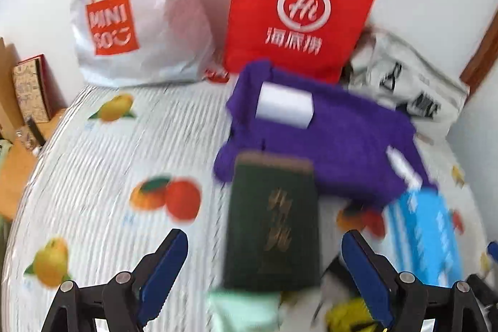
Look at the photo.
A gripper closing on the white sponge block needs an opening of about 8.2 cm.
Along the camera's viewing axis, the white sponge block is 30.5 cm out.
